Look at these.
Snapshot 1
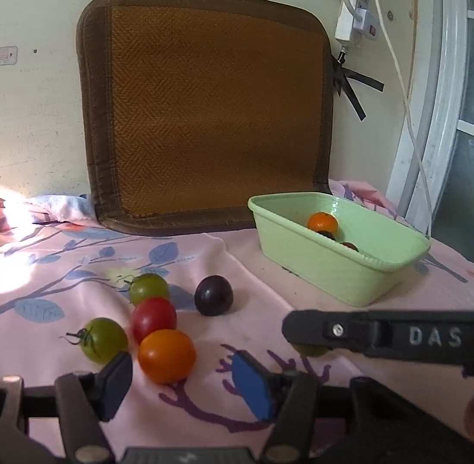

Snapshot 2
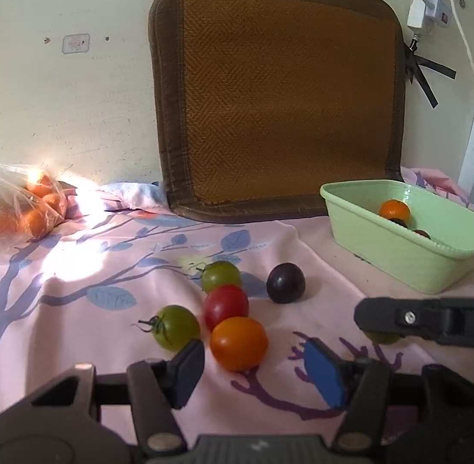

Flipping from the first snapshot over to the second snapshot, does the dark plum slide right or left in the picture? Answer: right
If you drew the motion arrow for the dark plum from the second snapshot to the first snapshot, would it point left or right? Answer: left
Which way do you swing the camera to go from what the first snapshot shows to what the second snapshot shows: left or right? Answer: left
